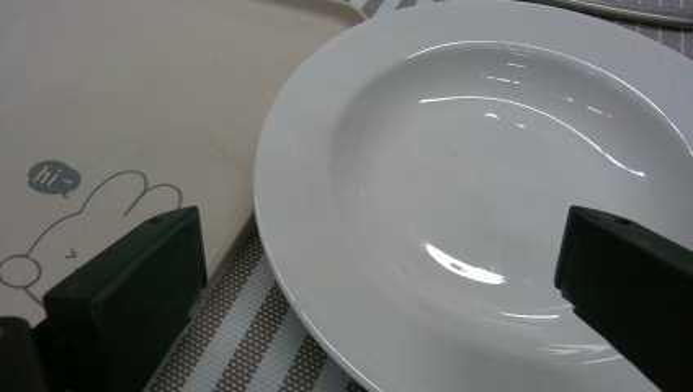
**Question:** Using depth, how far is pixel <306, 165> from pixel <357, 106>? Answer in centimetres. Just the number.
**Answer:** 4

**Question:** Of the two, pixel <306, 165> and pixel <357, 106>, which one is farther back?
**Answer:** pixel <357, 106>

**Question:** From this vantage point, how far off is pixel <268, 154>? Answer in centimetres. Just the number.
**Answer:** 15

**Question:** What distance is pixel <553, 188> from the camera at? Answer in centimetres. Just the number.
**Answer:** 17

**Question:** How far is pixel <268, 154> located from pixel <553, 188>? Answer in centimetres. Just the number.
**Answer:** 13

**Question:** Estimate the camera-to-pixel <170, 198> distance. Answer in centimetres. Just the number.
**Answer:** 18

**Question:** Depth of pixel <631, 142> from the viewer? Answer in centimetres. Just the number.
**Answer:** 17

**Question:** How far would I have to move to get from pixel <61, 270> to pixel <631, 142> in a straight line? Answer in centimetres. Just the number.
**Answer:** 27

